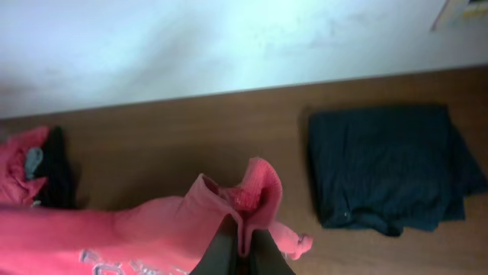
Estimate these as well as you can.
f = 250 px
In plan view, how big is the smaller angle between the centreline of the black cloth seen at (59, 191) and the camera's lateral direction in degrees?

67 deg

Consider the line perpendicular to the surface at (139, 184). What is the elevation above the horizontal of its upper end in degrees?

90 deg

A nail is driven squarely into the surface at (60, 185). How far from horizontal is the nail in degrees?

68 deg

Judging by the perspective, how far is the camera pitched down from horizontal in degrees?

62 deg

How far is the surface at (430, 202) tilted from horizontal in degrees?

11 deg

